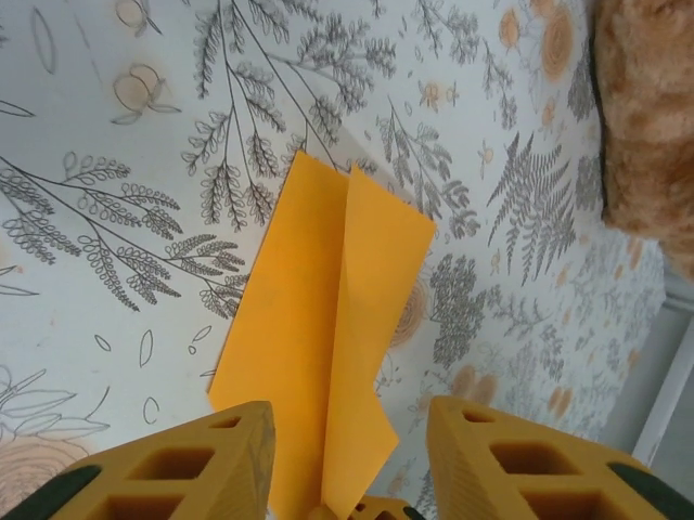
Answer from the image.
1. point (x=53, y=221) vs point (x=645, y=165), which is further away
point (x=645, y=165)
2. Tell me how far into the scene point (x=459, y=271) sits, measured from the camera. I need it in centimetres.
25.9
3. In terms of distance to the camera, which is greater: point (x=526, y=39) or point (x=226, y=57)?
point (x=526, y=39)
